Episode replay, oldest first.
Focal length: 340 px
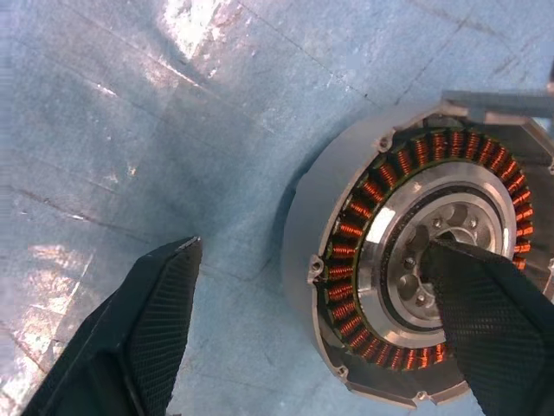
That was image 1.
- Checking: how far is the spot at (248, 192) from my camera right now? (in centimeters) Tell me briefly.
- Close to 11.4 centimeters.
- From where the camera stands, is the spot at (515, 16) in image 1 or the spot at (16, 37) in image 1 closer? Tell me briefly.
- The spot at (16, 37) in image 1, it seems.
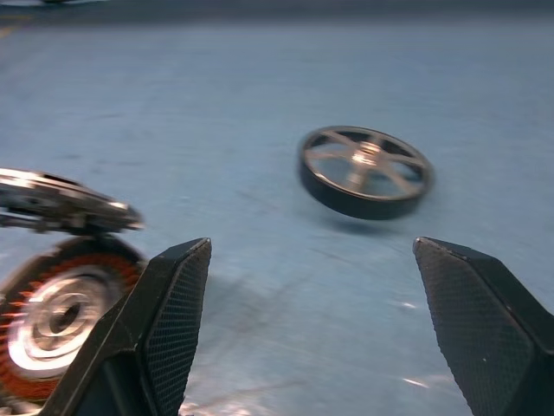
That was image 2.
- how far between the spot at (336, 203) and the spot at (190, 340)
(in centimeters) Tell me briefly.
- About 16.3 centimeters, straight-line.
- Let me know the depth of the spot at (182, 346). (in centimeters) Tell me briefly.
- Approximately 7.8 centimeters.
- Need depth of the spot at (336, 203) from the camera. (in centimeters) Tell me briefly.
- The depth is 23.1 centimeters.
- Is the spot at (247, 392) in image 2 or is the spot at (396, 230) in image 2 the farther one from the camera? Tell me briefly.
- The spot at (396, 230) in image 2 is the more distant one.
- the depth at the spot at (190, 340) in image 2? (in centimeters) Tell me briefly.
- Roughly 8.6 centimeters.
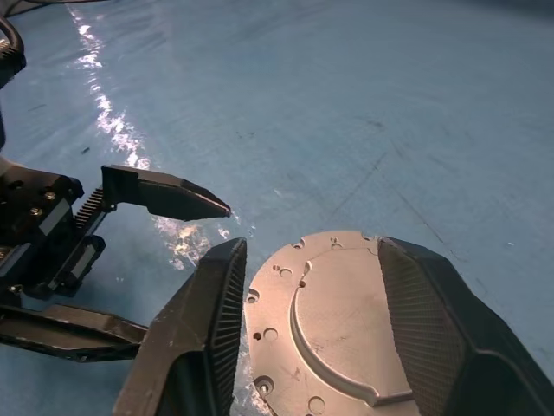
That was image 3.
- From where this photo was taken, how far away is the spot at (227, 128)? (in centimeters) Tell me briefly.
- Looks like 32.7 centimeters.
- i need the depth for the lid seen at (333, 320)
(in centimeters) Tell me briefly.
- Its depth is about 11.8 centimeters.
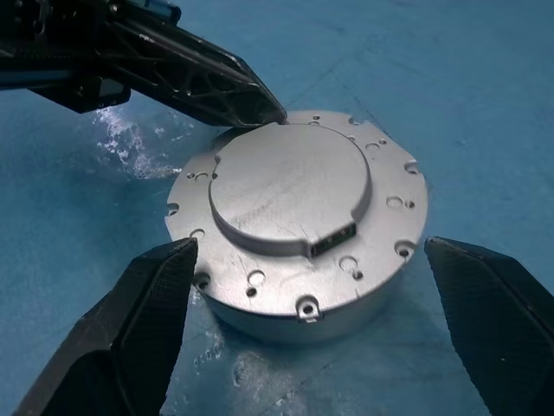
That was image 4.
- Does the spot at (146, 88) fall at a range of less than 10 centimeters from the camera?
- No.
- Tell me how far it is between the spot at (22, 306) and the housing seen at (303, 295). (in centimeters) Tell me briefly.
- That's roughly 12.8 centimeters.
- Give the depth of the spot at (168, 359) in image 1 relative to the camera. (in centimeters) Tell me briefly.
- Looks like 7.4 centimeters.
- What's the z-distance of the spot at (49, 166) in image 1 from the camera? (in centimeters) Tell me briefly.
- I'd say 9.0 centimeters.
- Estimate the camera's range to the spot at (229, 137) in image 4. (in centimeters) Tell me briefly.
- It's 14.6 centimeters away.
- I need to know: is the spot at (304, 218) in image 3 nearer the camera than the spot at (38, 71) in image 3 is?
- Yes.
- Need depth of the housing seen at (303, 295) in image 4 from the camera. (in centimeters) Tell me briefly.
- I'd say 10.0 centimeters.
